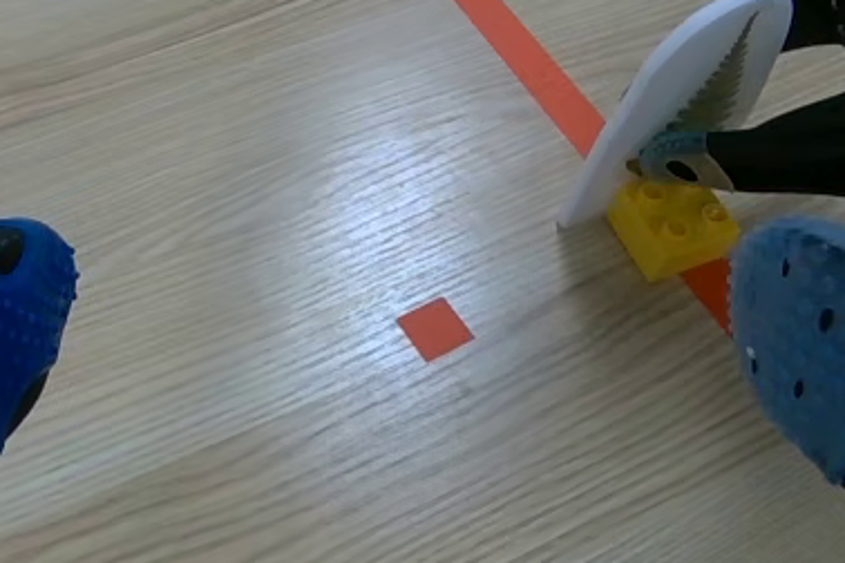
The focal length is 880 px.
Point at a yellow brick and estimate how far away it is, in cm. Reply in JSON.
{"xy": [676, 226], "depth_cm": 30.7}
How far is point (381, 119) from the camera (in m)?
0.359
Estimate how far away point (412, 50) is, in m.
0.381
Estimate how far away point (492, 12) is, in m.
0.394
